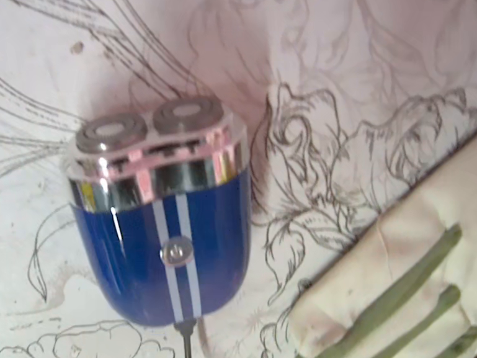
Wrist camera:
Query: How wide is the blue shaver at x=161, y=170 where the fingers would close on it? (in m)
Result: Around 0.053 m across.
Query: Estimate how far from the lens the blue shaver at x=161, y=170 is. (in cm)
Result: Its depth is about 11.6 cm.
